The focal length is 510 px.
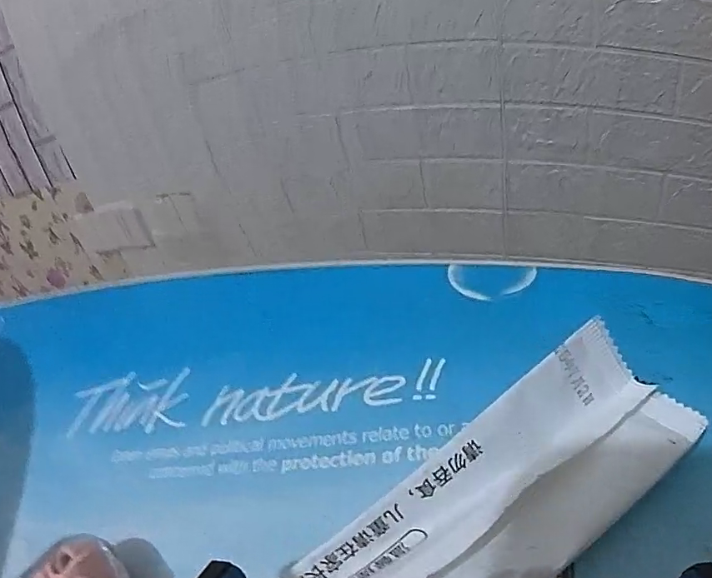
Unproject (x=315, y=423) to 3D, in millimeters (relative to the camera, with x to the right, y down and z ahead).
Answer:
(-13, 42, 158)

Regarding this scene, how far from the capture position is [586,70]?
18.80 inches

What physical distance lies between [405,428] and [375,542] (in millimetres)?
41

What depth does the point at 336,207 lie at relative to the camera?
71.4cm

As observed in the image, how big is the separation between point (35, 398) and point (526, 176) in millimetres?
556

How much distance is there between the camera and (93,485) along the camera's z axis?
0.526ft

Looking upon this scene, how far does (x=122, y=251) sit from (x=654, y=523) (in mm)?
971

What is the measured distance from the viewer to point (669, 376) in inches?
5.53

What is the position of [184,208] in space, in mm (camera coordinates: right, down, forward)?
(-278, -140, 792)

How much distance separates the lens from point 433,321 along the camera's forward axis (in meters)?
0.18

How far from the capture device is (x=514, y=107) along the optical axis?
538 millimetres

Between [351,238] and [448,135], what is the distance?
22.3cm

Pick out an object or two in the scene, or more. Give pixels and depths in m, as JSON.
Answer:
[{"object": "white brick wall", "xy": [417, 95], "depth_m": 0.567}, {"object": "long white packet", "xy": [484, 553], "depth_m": 0.103}]

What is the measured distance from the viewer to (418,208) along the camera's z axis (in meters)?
0.68

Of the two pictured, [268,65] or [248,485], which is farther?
[268,65]

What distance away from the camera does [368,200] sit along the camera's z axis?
2.264ft

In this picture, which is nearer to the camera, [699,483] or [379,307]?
[699,483]

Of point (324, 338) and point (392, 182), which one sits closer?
point (324, 338)
